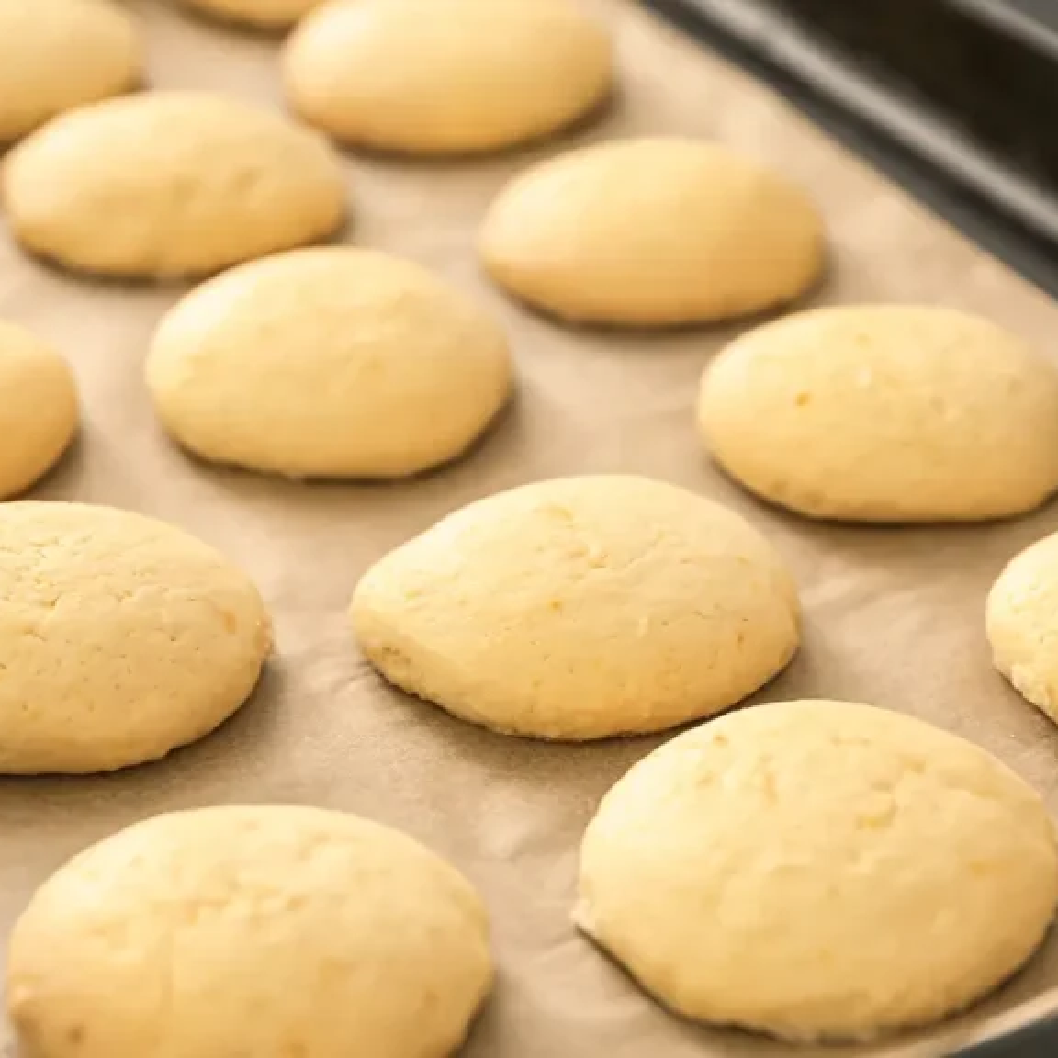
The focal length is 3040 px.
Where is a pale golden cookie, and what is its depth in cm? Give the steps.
Location: (248, 941)
Endpoints: (8, 950), (485, 934)
Span in pixels = √((485 - 8)² + (950 - 934)²) = 477 px
Physical span ≈ 6.3 cm
Distance from the camera = focal length · physical span / span in pixels = 3040 · 6.3 / 477 = 40.2 cm
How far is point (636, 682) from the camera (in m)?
0.46
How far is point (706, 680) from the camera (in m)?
0.46
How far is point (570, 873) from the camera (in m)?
0.43
